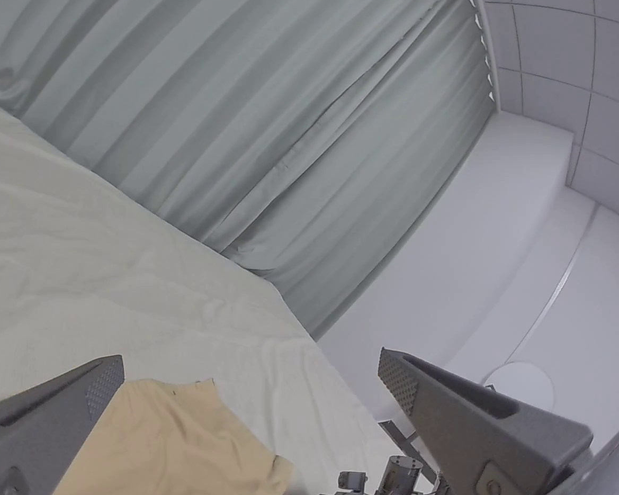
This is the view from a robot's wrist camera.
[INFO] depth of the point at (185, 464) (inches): 12.1
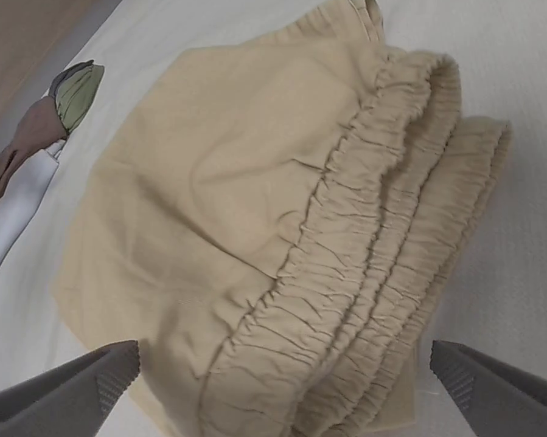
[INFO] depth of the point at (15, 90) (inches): 31.4
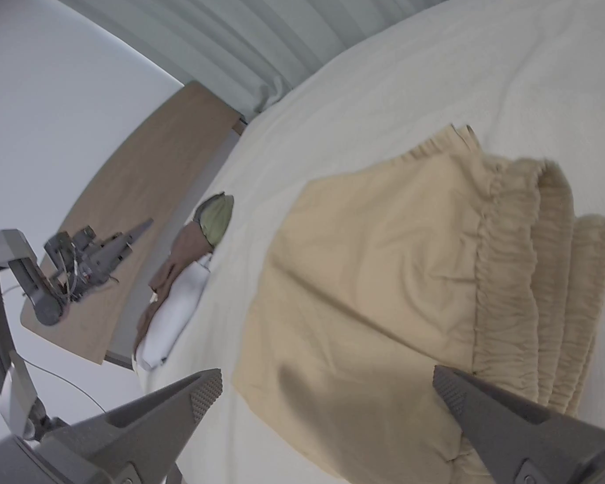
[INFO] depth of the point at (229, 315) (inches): 12.6
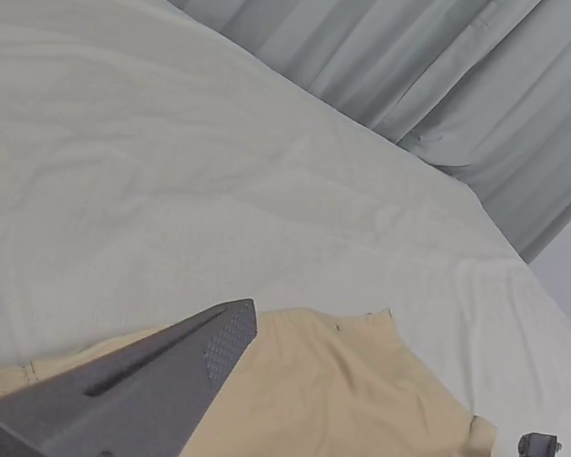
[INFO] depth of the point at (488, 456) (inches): 17.1
